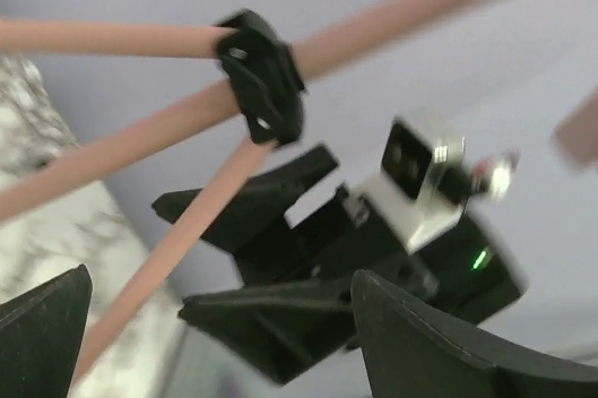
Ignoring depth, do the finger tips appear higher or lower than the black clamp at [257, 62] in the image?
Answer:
lower
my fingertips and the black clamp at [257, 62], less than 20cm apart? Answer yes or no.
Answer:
yes
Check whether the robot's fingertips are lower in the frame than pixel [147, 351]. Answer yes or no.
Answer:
no
